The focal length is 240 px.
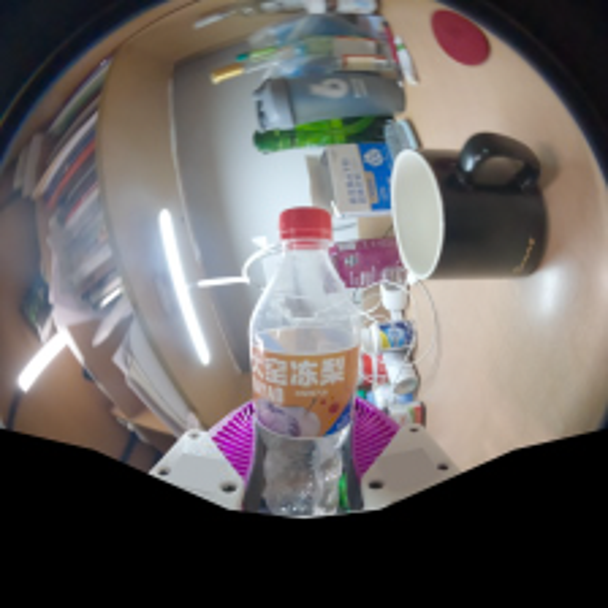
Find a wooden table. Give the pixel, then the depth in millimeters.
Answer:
(503, 356), 154 millimeters

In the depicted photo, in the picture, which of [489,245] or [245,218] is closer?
[489,245]

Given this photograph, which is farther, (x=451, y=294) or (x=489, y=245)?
(x=451, y=294)

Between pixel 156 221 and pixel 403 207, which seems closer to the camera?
pixel 403 207

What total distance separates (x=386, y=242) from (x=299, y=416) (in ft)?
1.377

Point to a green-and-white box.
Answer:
(321, 131)

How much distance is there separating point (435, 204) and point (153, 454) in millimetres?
1294

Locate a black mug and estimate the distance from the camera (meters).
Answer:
(462, 207), 0.096 meters

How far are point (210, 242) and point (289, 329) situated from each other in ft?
2.126

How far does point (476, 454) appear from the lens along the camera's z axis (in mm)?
167

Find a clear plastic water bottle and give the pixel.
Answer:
(302, 354)

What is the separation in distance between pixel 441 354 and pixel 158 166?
62.2 centimetres

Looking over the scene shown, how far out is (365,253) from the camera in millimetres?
446

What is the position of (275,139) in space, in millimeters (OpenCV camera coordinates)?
(-54, -293, 351)

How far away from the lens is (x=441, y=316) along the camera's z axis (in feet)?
0.995

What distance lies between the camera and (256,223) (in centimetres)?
61.7

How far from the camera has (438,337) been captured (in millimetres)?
314

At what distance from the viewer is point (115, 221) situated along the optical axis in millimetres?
258

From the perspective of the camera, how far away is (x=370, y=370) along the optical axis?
0.538 m

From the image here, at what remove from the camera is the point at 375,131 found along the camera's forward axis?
33.2cm

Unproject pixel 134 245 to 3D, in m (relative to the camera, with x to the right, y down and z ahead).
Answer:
(-0.285, -0.095, 0.309)
